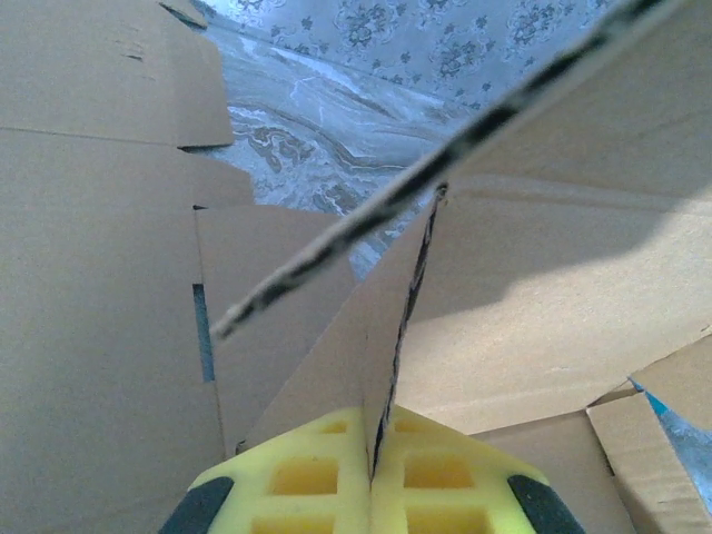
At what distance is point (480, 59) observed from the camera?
501 millimetres

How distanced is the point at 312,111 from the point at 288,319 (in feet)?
0.69

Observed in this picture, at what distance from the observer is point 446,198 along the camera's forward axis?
88mm

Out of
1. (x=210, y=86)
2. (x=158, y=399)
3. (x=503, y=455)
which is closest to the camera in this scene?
(x=503, y=455)

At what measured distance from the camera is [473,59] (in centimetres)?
50.0

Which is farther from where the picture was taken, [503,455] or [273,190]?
[273,190]

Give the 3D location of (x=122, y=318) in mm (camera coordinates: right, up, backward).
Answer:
(-127, -27, -230)

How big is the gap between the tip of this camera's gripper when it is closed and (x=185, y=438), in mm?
158

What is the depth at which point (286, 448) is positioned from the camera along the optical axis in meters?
0.07

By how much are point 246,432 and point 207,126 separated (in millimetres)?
226

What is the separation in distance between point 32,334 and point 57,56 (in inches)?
7.67

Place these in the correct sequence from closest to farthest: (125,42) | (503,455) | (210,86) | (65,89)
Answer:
1. (503,455)
2. (65,89)
3. (125,42)
4. (210,86)

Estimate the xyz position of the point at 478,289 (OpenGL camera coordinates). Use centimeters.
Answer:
(3.4, -0.6, -12.7)

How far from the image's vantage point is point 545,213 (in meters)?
0.10

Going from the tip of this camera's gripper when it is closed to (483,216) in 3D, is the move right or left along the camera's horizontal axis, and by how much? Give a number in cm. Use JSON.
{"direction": "right", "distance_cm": 2.6}

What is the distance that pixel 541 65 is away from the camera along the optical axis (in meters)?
0.52

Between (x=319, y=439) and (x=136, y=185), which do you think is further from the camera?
(x=136, y=185)

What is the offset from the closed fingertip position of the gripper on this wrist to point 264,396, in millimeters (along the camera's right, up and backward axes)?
(-56, -37, -151)

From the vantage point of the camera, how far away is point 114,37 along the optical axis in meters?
0.32

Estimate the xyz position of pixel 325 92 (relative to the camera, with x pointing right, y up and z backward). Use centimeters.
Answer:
(-3.5, 16.8, -41.8)

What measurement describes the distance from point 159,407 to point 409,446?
184mm

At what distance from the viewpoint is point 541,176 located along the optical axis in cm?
9.5

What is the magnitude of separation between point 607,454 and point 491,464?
30.8cm

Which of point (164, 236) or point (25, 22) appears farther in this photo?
point (25, 22)

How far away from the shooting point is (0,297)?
0.711ft

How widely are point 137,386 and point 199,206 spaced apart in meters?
0.13

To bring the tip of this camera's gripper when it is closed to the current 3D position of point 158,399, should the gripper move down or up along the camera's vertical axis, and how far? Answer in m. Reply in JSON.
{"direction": "down", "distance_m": 0.031}
